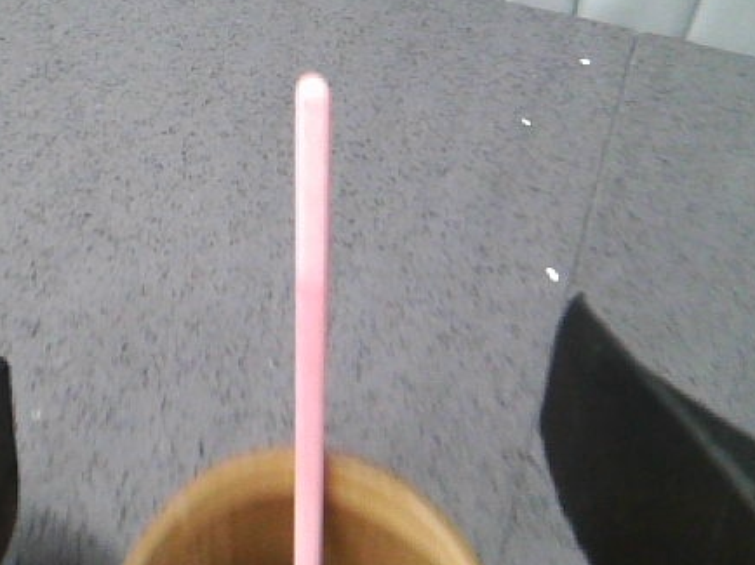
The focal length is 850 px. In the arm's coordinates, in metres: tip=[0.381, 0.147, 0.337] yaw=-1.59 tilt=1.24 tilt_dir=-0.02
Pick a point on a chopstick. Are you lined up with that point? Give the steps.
Chopstick: at (310, 329)
Going straight down, the gripper lands: below the image
Offset right in the image ≈ 0.008 m
Offset up in the image ≈ 0.057 m
Image right, in the arm's axes = (cos(yaw), sin(yaw)) = (cos(-1.59), sin(-1.59)) = (-0.019, -1.000)
Image up, in the arm's axes = (-sin(yaw), cos(yaw)) = (1.000, -0.019)
Move = offset right × image right + offset up × image up = 0.008 × (-0.019, -1.000) + 0.057 × (1.000, -0.019) = (0.057, -0.009) m
New position = tip + move = (0.381, 0.147) + (0.057, -0.009) = (0.438, 0.138) m
Distance to move = √(0.057² + (-0.009)²) = 0.058 m
Lined up (within 0.02 m)? 0.058 ≥ 0.02, so no
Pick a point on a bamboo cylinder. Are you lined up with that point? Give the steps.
Bamboo cylinder: at (228, 546)
Going straight down, the gripper lands: below the image
Offset right in the image ≈ -0.013 m
Offset up in the image ≈ 0.036 m
Image right, in the arm's axes = (cos(yaw), sin(yaw)) = (cos(-1.59), sin(-1.59)) = (-0.019, -1.000)
Image up, in the arm's axes = (-sin(yaw), cos(yaw)) = (1.000, -0.019)
Move = offset right × image right + offset up × image up = -0.013 × (-0.019, -1.000) + 0.036 × (1.000, -0.019) = (0.036, 0.012) m
New position = tip + move = (0.381, 0.147) + (0.036, 0.012) = (0.417, 0.159) m
Distance to move = √(0.036² + 0.012²) = 0.038 m
Lined up (within 0.02 m)? 0.038 ≥ 0.02, so no
